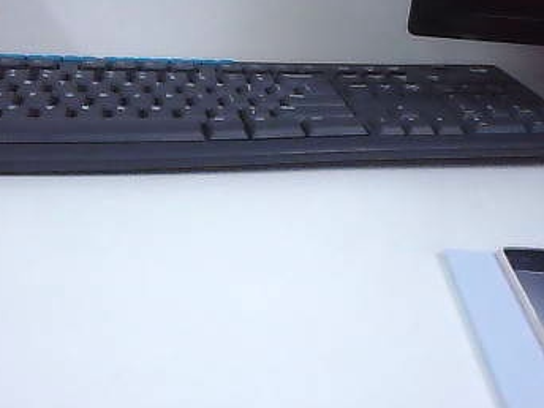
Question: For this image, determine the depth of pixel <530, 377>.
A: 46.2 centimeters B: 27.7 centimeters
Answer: B

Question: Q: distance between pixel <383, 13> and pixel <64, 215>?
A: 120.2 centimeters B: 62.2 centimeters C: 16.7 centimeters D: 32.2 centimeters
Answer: D

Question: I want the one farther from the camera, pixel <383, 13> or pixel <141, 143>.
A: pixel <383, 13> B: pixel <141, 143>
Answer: A

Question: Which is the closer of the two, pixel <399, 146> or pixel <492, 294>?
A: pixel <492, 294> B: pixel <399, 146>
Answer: A

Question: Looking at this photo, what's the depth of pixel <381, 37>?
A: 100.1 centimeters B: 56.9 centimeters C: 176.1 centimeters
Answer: B

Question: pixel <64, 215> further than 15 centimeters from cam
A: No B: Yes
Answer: B

